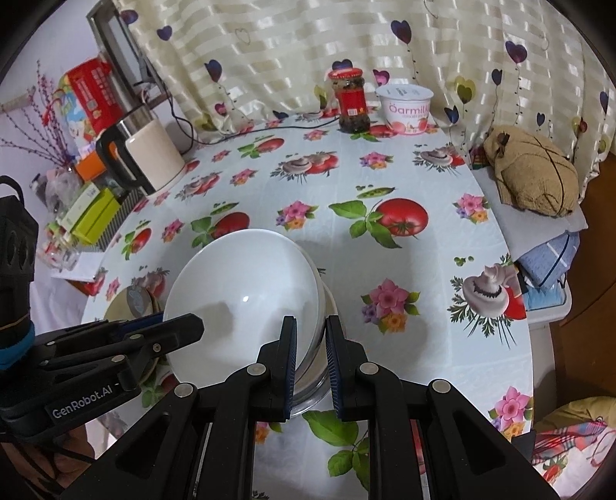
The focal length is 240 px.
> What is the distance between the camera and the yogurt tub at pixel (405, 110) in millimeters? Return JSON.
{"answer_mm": 339}
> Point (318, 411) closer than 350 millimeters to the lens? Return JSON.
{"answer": true}
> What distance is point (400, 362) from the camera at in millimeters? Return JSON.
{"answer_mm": 185}
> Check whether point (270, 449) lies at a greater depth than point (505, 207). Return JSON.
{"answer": false}
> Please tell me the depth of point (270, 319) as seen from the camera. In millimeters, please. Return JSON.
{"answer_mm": 170}
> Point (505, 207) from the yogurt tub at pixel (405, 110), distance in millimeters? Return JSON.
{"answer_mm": 330}
